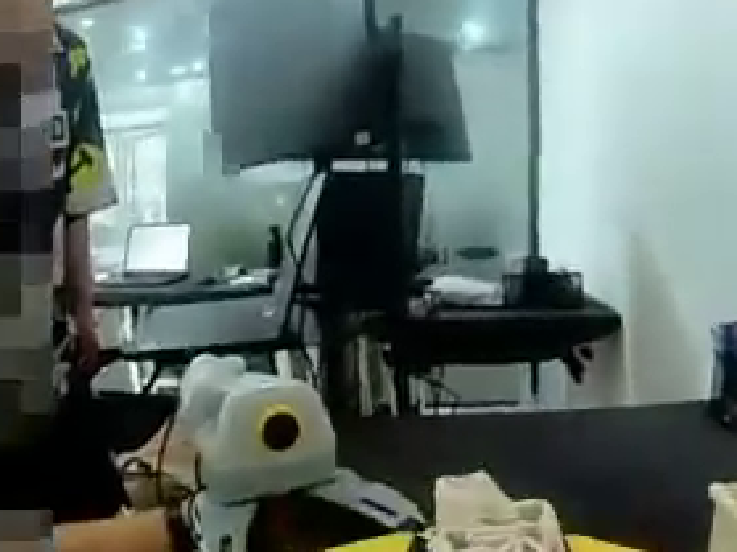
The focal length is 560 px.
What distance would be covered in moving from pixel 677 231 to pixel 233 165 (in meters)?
0.900

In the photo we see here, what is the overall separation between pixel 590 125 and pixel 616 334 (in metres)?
0.705

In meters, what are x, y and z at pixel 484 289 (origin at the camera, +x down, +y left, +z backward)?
(0.037, -0.323, -1.537)

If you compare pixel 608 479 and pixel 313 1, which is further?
pixel 313 1

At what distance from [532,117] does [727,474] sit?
231.4 centimetres

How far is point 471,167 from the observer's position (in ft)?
8.714

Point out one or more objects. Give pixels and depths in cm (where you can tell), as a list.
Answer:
- person [17, 257]
- desk [453, 331]: 137.7 cm
- monitor [299, 46]: 77.3 cm

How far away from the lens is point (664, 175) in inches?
42.15

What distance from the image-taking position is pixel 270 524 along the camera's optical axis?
29.3 centimetres

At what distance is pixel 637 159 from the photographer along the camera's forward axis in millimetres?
1235

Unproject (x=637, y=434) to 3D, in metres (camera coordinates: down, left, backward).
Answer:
(0.206, -0.336, -0.634)

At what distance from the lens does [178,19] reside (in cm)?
277.9

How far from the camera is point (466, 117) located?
263.1 cm

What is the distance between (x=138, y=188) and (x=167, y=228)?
0.633 m

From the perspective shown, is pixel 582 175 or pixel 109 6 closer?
pixel 582 175

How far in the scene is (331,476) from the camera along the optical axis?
0.311 m

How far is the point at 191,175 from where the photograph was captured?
9.478ft
